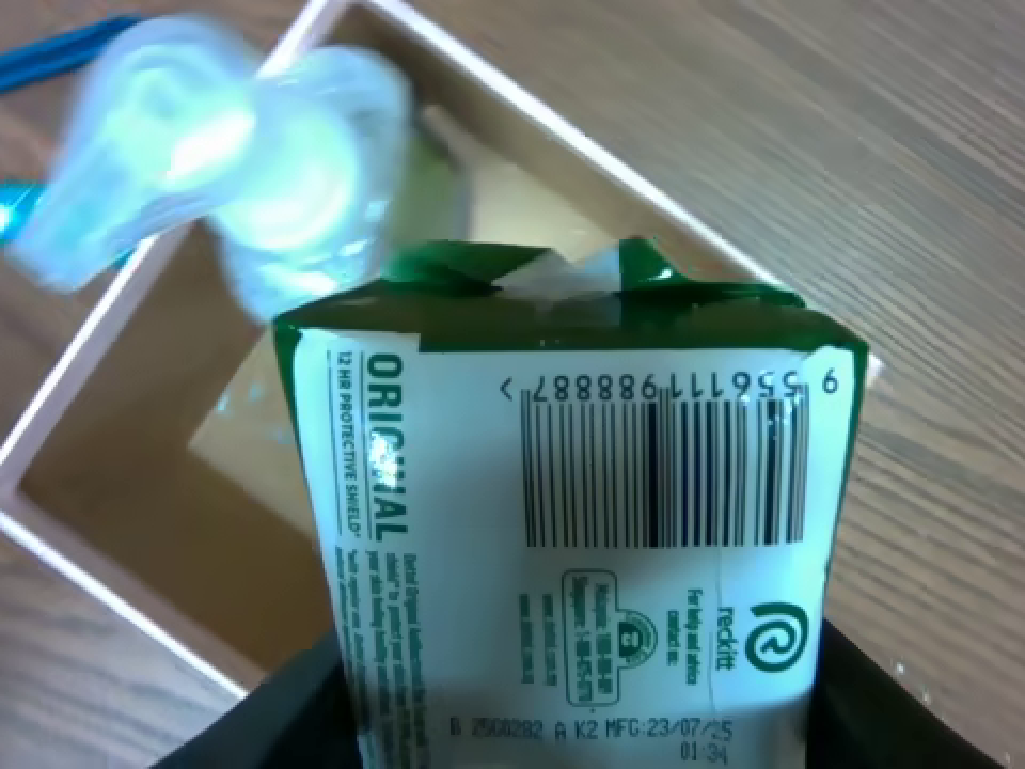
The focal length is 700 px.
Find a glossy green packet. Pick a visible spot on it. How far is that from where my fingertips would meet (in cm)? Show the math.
Where the fingertips would meet: pixel (577, 636), depth ≈ 9.5 cm
Glossy green packet: pixel (586, 492), depth ≈ 6.3 cm
Forward = object depth - fingertip depth = 6.3 - 9.5 = -3.2 cm
Right of the fingertips ≈ 0.1 cm
Down from the fingertips ≈ -2.5 cm
Straight-line distance = √(forward² + right² + down²) = √((-3.2)² + 0.1² + (-2.5)²) = 4.1 cm
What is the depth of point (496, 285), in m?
0.082
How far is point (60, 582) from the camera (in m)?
0.304
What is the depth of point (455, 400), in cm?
6.2
